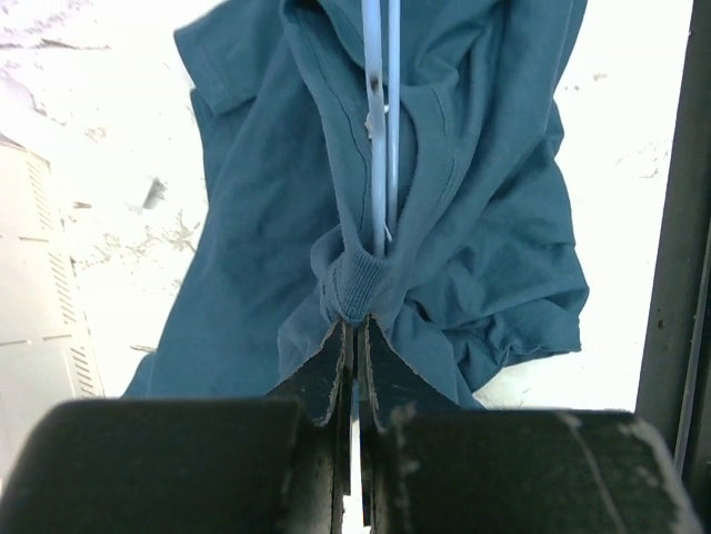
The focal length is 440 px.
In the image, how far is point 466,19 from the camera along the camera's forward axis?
0.24 m

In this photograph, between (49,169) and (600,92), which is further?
(49,169)

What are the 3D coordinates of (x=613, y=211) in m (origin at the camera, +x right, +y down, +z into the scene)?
(0.159, -0.036, 0.272)

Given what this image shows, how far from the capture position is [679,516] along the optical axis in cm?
3.0

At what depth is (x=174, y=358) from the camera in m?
0.32

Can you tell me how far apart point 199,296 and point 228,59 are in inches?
6.88

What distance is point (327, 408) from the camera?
0.07m

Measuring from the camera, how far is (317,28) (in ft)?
0.80

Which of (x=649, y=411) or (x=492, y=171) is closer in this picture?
(x=492, y=171)

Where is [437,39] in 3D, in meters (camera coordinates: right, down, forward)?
(0.042, -0.127, 0.239)

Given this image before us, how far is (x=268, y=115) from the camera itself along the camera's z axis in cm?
30.2

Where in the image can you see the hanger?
[374, 134]

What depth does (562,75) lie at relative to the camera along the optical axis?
282 millimetres

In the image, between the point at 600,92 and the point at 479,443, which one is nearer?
the point at 479,443

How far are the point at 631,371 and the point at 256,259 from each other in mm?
254

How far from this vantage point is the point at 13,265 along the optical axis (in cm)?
31.8

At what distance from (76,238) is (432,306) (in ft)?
1.01

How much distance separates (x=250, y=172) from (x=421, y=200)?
16.0 centimetres
